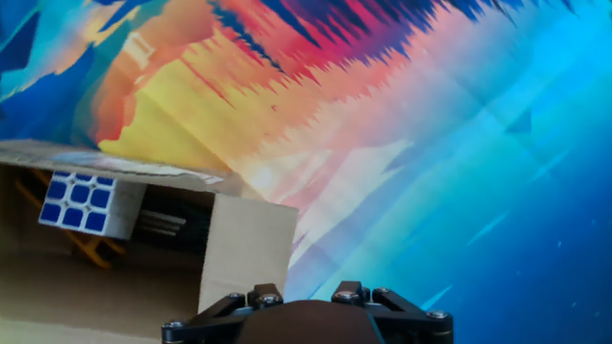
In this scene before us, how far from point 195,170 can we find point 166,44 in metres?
0.123

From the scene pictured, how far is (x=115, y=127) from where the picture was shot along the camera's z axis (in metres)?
0.429

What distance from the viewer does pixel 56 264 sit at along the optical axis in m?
0.406

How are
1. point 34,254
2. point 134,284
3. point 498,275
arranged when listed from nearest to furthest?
point 134,284
point 34,254
point 498,275

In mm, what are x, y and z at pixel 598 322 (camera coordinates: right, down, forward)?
(309, 158, 452)

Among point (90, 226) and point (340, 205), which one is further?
point (340, 205)

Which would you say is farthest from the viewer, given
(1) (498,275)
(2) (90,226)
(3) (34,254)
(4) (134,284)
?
(1) (498,275)

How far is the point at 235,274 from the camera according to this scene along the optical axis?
0.987 feet

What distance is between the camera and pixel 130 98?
42.7 cm

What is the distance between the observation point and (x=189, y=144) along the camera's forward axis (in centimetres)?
43.1

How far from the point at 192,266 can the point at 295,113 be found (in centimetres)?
18.4

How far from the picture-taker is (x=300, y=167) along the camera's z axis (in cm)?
43.5

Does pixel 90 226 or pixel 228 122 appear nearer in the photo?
pixel 90 226

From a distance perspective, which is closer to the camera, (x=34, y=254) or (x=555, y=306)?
(x=34, y=254)

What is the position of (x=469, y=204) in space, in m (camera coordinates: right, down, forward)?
(0.166, 0.033, 0.440)

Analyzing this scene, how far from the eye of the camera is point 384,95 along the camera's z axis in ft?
1.413

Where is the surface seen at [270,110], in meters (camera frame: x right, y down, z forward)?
(-0.035, -0.061, 0.430)

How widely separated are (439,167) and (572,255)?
16.7 cm

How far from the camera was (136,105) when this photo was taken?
16.83 inches

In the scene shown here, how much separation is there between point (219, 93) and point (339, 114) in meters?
0.120

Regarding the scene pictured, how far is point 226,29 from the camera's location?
0.424m

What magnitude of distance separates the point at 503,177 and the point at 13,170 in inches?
18.46

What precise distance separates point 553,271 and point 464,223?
0.352 ft
